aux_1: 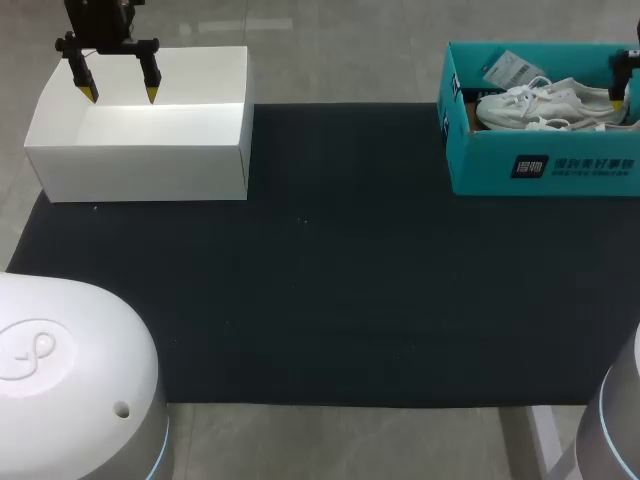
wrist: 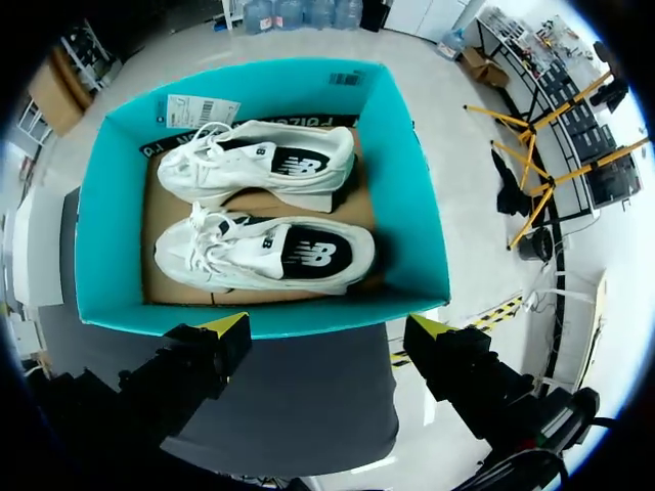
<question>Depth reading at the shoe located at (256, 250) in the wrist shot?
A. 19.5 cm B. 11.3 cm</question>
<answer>A.</answer>
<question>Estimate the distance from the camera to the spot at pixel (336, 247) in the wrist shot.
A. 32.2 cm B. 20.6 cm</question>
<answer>B.</answer>
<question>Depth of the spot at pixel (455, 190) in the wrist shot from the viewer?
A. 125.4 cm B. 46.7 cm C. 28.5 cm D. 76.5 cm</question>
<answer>A.</answer>
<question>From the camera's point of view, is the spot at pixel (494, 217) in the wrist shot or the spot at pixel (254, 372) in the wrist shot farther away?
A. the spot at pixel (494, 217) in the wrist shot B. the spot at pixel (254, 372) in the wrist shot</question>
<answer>A.</answer>
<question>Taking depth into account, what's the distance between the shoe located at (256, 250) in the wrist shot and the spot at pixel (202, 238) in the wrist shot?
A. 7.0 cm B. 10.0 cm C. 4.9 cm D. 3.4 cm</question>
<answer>A.</answer>
